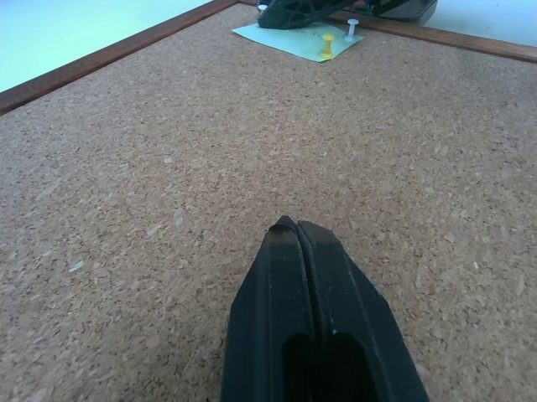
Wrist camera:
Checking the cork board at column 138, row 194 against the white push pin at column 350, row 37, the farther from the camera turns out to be the white push pin.
